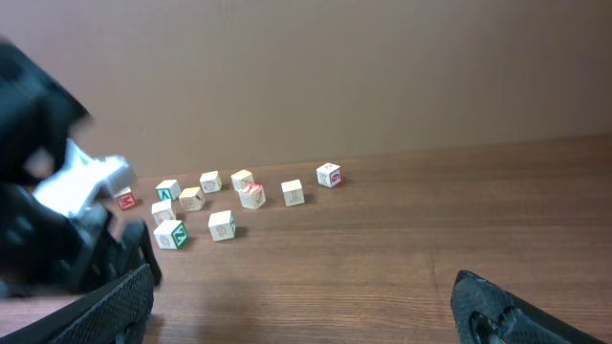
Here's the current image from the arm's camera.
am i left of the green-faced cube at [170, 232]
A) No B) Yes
A
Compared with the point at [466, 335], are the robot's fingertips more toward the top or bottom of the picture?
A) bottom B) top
B
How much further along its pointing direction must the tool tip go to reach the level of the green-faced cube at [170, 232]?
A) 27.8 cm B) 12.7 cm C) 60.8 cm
A
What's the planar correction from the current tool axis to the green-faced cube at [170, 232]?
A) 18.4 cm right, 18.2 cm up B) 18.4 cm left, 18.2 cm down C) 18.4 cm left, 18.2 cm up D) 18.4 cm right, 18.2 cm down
B
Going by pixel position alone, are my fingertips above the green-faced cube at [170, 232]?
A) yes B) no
B
